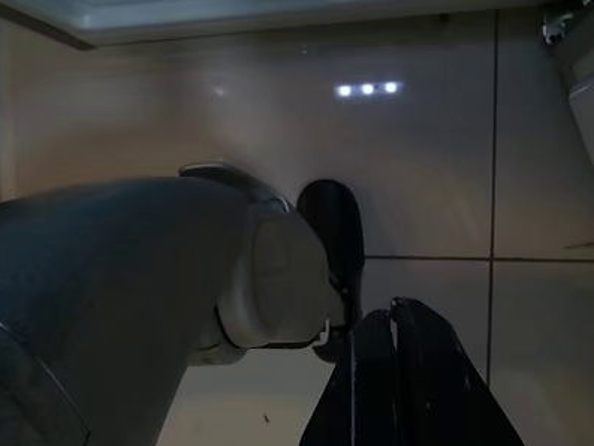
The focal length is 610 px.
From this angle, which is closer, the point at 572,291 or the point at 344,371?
the point at 344,371

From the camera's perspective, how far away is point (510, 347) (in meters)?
0.629

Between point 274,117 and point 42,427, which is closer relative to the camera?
point 42,427

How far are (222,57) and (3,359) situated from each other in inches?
22.73

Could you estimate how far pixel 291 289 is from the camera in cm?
36.5

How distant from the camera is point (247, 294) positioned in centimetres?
30.2

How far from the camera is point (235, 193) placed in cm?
31.1

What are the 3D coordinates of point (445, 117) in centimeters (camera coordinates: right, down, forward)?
(15.7, -11.2, 62.9)

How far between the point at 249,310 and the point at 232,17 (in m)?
0.380

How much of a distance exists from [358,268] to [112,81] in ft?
1.149

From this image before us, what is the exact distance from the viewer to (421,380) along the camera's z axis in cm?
7.9

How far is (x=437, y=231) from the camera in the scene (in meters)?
0.638

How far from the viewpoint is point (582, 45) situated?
0.491m

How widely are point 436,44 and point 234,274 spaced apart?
1.410ft

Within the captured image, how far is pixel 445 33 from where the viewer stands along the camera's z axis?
62.0 centimetres

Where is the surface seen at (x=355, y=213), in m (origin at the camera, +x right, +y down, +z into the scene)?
(0.063, -0.010, 0.642)

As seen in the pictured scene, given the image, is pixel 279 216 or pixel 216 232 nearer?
pixel 216 232

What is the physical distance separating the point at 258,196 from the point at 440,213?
13.28 inches

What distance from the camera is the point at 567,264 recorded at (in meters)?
0.611

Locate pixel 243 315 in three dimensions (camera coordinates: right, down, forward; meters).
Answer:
(-0.026, 0.045, 0.302)

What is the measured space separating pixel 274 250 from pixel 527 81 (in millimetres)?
398

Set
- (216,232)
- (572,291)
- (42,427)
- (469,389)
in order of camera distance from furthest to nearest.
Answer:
(572,291), (216,232), (42,427), (469,389)

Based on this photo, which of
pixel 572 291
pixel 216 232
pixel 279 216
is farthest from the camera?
pixel 572 291
